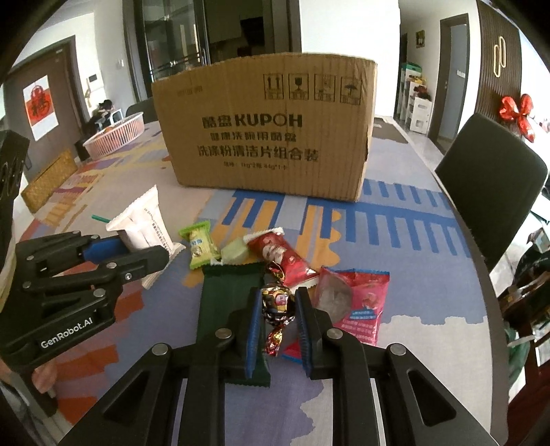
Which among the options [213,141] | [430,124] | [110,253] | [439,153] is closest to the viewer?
[110,253]

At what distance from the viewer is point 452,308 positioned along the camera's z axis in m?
0.126

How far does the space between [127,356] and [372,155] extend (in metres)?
0.406

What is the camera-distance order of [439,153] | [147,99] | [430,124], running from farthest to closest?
1. [430,124]
2. [439,153]
3. [147,99]

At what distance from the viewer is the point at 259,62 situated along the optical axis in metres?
0.131

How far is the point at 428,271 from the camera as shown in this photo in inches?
6.10

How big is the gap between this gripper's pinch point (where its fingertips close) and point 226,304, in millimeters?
40

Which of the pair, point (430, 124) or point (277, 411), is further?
point (430, 124)

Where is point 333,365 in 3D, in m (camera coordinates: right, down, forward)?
(0.019, 0.044, 0.061)

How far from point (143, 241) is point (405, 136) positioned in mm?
528

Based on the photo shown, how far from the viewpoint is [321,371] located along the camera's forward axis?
0.198ft

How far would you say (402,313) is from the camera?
0.133 metres

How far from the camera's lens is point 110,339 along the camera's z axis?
0.124 meters

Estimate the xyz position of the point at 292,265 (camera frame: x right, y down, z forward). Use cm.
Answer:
(1.0, 2.0, 14.8)

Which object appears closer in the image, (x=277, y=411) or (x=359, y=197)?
(x=277, y=411)

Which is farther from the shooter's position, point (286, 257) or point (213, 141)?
point (213, 141)

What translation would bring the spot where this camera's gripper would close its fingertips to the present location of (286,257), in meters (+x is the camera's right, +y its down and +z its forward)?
(0.005, -0.021, 0.022)

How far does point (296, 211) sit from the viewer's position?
218 mm

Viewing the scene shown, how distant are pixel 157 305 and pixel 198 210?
11.9 centimetres

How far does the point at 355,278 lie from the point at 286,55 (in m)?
0.182

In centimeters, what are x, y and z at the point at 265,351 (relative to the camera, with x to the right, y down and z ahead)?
(-0.8, 7.0, 11.5)

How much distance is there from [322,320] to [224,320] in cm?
7.4

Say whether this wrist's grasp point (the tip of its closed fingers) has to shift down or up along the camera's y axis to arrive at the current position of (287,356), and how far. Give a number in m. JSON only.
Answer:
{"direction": "down", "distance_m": 0.038}

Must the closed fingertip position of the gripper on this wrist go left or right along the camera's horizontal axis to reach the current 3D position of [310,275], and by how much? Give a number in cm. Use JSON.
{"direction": "right", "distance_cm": 2.2}

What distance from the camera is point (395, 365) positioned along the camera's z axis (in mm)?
53

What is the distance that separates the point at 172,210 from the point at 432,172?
392 mm

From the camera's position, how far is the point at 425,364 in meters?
0.102
